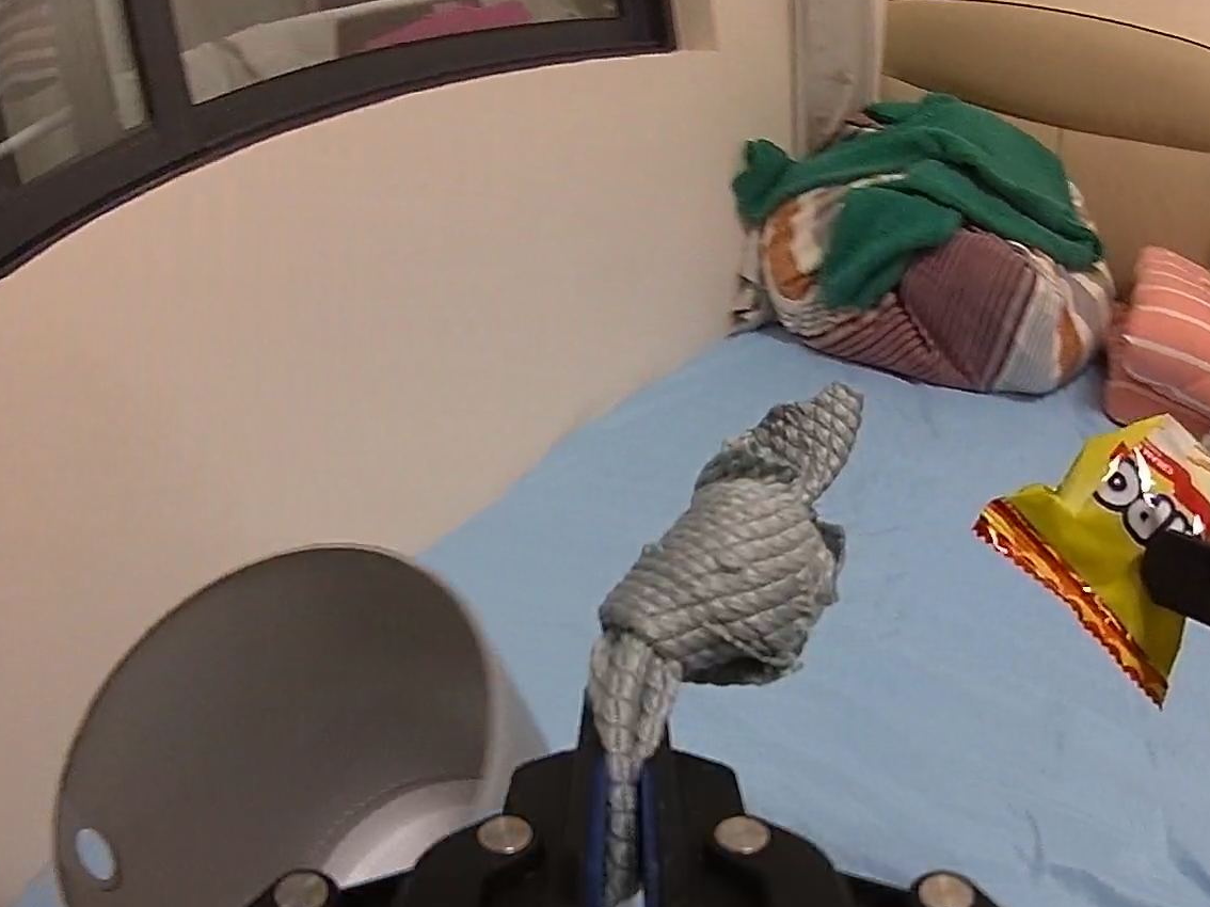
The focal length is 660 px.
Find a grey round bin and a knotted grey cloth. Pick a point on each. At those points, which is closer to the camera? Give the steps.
Grey round bin: at (320, 712), depth ≈ 36.3 cm
Knotted grey cloth: at (723, 601), depth ≈ 11.1 cm
Compare the depths: 11.1 < 36.3
Answer: knotted grey cloth
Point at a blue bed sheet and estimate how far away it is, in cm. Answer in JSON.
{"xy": [949, 727], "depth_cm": 47.5}
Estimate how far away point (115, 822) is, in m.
0.225
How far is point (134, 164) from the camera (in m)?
0.409
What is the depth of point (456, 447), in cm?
76.2
